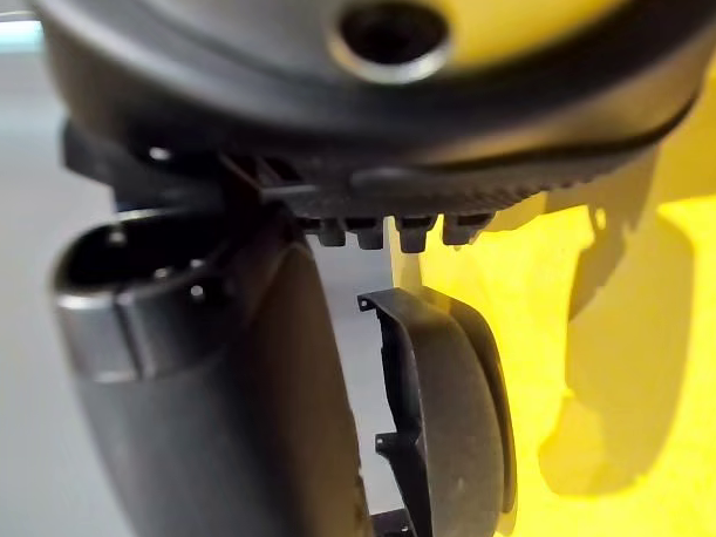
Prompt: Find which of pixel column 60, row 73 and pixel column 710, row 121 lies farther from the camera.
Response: It would be pixel column 710, row 121.

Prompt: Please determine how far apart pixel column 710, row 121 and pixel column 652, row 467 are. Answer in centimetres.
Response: The distance is about 9 centimetres.

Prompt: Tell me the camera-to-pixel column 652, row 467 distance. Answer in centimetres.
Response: Close to 10 centimetres.

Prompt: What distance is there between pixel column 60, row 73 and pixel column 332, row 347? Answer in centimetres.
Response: That's roughly 6 centimetres.

